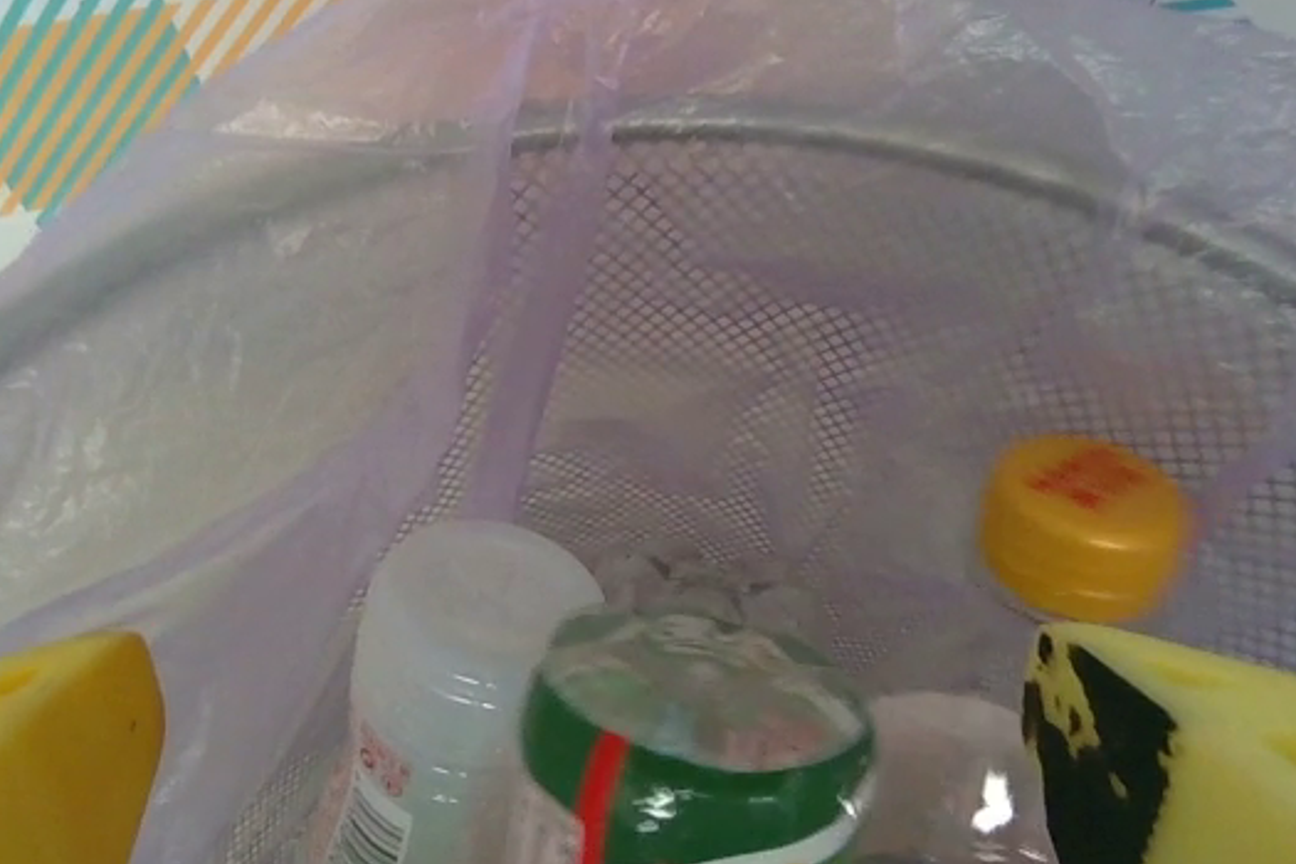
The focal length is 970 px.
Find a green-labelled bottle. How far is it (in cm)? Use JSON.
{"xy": [697, 768], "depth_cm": 15.2}
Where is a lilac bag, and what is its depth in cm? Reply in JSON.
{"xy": [536, 139], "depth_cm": 13.5}
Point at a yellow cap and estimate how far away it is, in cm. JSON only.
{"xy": [1087, 527], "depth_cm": 14.1}
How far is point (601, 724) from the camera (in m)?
0.158
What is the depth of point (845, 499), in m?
0.196
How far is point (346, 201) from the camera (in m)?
0.126
